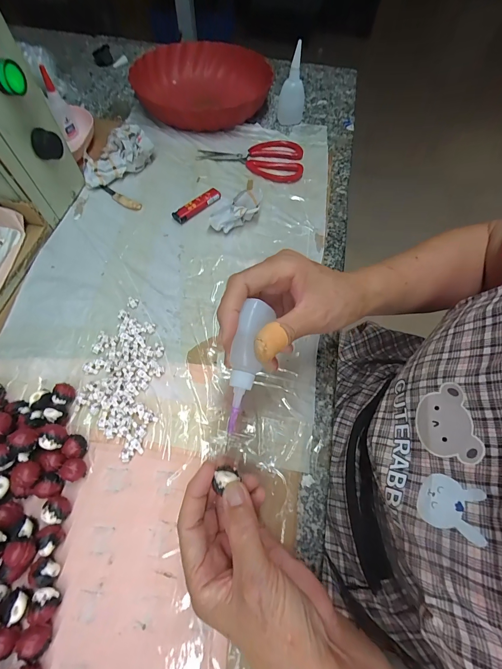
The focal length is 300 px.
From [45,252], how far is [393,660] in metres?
0.506

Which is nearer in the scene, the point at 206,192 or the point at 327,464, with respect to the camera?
the point at 327,464

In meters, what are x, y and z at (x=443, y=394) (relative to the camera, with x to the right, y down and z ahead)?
(0.138, 0.043, 0.213)

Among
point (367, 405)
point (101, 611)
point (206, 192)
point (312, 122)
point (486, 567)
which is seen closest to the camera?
point (486, 567)

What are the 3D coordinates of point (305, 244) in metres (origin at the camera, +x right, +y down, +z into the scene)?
(0.074, -0.120, 0.398)

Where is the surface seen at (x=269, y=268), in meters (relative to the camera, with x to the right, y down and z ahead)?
(0.013, -0.046, 0.207)

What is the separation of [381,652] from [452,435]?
0.487 ft

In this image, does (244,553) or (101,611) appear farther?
(101,611)

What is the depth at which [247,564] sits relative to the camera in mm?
173

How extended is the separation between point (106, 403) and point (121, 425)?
0.027 m

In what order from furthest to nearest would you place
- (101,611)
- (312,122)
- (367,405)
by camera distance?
(312,122) → (367,405) → (101,611)

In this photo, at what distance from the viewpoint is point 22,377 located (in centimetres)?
30.5

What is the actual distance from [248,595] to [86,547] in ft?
0.504

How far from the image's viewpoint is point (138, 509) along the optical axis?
254mm

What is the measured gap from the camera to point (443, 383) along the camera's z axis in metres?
0.215

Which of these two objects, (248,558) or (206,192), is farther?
(206,192)

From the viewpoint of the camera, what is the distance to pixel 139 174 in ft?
1.500

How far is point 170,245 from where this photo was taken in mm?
387

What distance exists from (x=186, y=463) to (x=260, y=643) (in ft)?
0.445

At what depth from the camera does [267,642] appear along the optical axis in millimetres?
161

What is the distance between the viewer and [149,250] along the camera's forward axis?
1.269 feet

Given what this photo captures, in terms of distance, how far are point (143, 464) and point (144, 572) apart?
0.080 metres

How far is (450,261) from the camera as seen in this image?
0.298 meters
